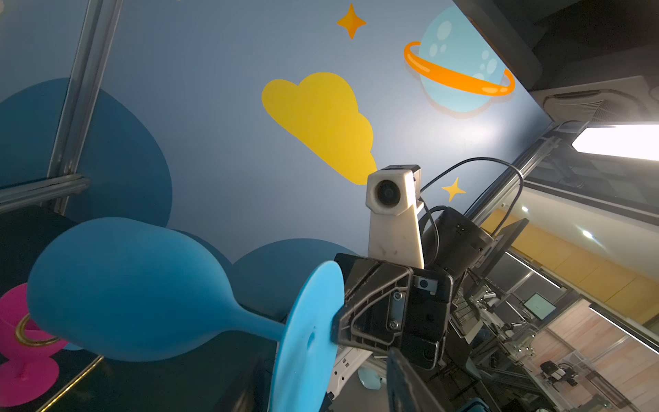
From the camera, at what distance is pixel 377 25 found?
1.712 ft

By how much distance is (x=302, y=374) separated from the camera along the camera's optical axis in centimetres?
9.6

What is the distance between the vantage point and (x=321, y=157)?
627mm

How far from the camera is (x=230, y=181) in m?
0.637

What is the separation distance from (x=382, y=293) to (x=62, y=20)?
722 millimetres

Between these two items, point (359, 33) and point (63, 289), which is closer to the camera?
point (63, 289)

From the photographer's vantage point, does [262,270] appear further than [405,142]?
Yes

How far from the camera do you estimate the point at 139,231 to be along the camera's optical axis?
0.122m

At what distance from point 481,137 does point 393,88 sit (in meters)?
0.281

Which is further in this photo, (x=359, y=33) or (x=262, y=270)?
(x=262, y=270)

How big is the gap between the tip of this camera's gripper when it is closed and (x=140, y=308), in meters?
0.086

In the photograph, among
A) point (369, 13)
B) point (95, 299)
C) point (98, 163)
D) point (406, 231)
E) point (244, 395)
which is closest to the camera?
point (244, 395)

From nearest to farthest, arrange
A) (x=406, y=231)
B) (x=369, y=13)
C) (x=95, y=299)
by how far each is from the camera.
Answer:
(x=95, y=299) < (x=406, y=231) < (x=369, y=13)

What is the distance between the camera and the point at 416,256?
196 mm

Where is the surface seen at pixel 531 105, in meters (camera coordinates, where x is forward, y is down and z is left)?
(0.610, -0.304, -0.546)

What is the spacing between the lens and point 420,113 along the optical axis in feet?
1.968

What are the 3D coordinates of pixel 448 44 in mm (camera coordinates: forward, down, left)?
(546, -406, -292)

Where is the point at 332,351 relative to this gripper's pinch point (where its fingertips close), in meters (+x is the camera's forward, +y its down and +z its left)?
(0.041, 0.016, -0.006)

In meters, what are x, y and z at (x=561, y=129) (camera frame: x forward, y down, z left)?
(0.596, -0.239, -0.609)

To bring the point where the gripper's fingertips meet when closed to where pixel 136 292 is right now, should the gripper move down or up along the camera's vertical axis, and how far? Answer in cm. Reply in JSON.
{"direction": "up", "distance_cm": 2.4}

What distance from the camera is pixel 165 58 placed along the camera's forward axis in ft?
1.713

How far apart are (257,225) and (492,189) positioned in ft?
2.300

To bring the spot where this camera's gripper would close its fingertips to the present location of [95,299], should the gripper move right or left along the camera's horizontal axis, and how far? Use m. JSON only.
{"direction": "left", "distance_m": 0.101}

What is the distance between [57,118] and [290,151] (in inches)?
20.44

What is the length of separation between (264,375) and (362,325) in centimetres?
9.4

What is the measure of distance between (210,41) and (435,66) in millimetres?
524

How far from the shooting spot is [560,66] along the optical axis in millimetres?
1932
